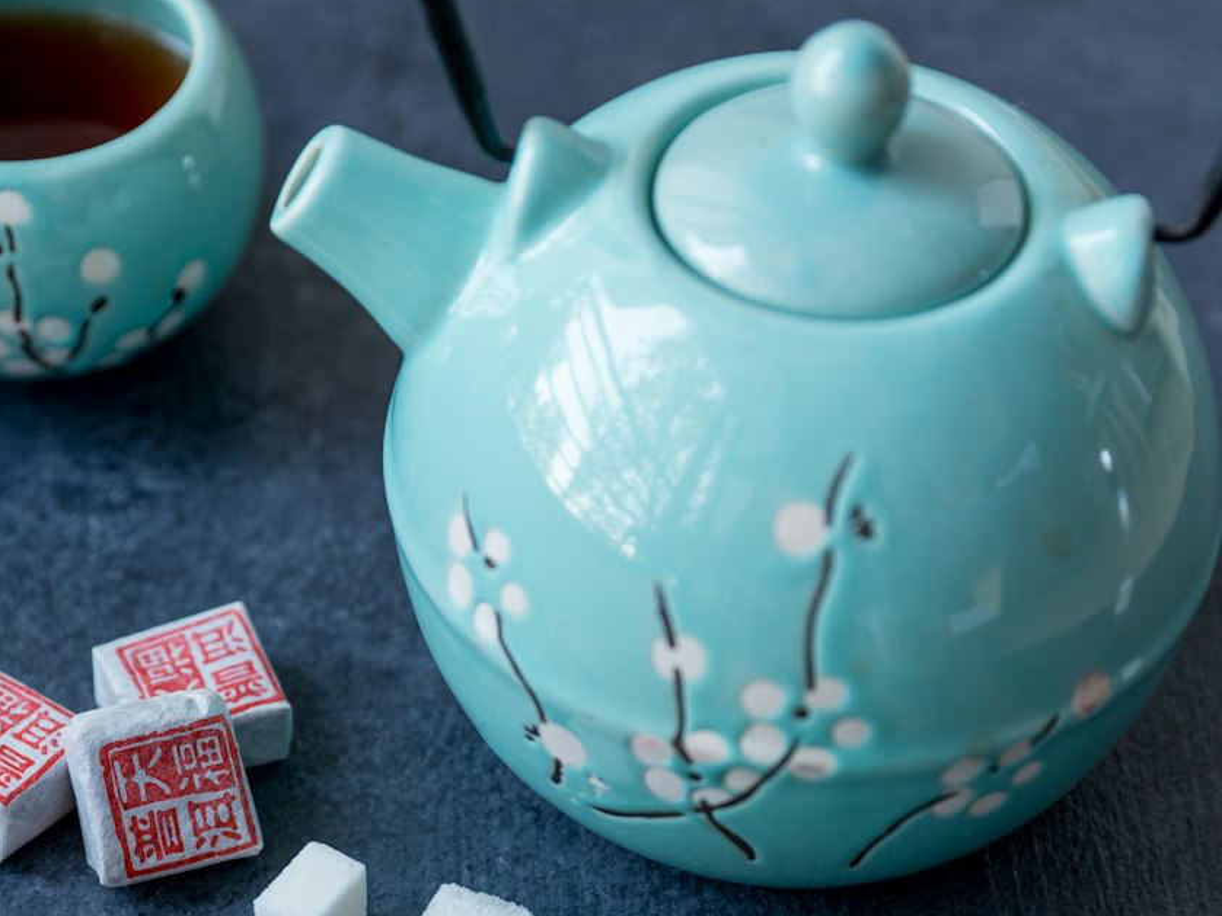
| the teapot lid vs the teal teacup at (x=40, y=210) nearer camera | the teapot lid |
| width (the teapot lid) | 0.052 metres |
